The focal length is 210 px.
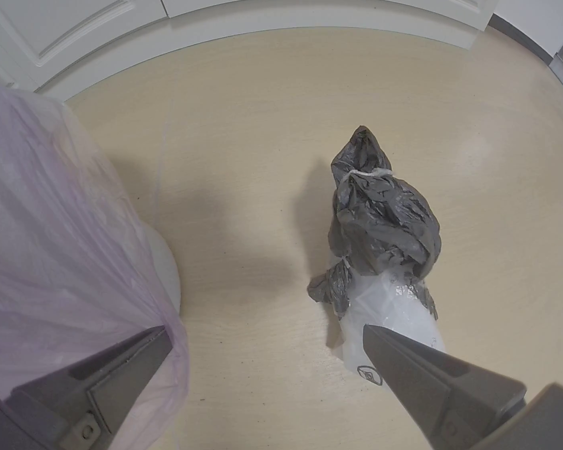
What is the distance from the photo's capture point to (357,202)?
0.115 m

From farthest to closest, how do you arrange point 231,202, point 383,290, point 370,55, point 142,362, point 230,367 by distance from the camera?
point 370,55
point 231,202
point 230,367
point 383,290
point 142,362

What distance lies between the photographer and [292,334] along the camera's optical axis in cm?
18.8

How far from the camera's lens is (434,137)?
0.844 ft

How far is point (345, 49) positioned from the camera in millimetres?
326

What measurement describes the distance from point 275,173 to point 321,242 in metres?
0.097

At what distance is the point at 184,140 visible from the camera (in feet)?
0.863

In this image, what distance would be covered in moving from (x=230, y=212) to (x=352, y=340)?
0.579 ft

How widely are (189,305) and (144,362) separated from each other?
0.150 meters

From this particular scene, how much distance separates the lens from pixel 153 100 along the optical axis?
0.294m

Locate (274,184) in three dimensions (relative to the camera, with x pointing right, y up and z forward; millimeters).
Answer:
(-8, 46, 236)

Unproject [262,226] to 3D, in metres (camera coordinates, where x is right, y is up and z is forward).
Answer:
(-0.020, -0.002, 0.222)

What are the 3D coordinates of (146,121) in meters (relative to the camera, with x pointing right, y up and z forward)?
(-0.222, 0.174, 0.279)

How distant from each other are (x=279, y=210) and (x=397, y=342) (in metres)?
0.176

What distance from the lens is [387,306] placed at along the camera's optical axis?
132 millimetres

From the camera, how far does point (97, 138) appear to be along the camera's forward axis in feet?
0.902

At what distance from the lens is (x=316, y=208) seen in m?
0.225

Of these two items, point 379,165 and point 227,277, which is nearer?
point 379,165

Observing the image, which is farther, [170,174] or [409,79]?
[409,79]

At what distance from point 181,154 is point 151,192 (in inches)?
2.63

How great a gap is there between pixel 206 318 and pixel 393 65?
51.4cm

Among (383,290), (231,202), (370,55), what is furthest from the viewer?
(370,55)

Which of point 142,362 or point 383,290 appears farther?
point 383,290
